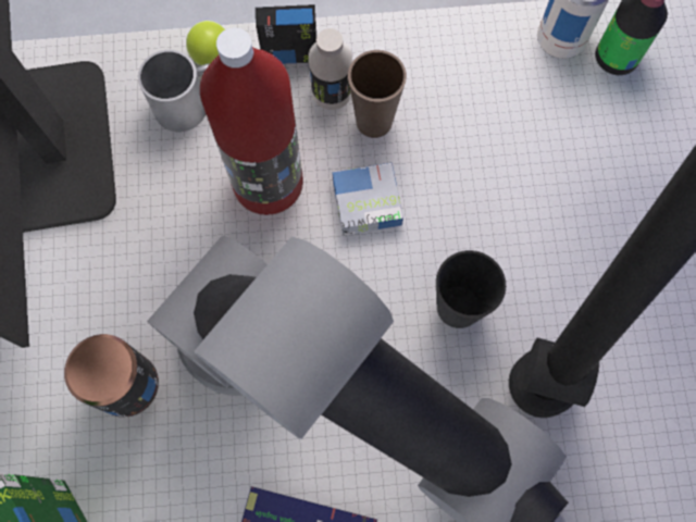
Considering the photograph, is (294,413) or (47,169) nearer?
(294,413)

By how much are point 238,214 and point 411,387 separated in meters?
0.40

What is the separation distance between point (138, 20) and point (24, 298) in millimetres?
1153

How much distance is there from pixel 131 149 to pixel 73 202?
3.85 inches

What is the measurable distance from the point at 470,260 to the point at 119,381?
0.39 m

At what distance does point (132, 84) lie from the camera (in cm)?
104.5

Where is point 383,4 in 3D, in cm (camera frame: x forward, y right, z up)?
(184.9, 8.0, 58.3)

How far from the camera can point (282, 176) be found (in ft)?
2.95

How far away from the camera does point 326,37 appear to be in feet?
3.04

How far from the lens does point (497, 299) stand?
872mm

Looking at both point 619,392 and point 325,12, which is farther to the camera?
point 325,12

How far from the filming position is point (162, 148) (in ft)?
3.34

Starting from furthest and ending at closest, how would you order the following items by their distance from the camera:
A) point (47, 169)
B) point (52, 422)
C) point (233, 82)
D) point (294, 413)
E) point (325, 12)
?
point (325, 12), point (47, 169), point (52, 422), point (233, 82), point (294, 413)

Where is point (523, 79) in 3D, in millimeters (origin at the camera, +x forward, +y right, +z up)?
(1046, 226, 233)

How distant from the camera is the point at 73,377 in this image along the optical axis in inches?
32.38

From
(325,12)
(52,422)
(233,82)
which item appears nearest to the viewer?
(233,82)

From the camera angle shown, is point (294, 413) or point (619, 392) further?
point (619, 392)

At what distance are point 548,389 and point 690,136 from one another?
0.42 meters

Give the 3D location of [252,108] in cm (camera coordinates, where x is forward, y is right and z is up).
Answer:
(75.5, -8.8, 14.2)

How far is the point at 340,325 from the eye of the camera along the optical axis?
58.5 centimetres

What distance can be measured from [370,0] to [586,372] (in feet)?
4.22

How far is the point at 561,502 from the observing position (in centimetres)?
79.9

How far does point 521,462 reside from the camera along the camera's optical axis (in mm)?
792
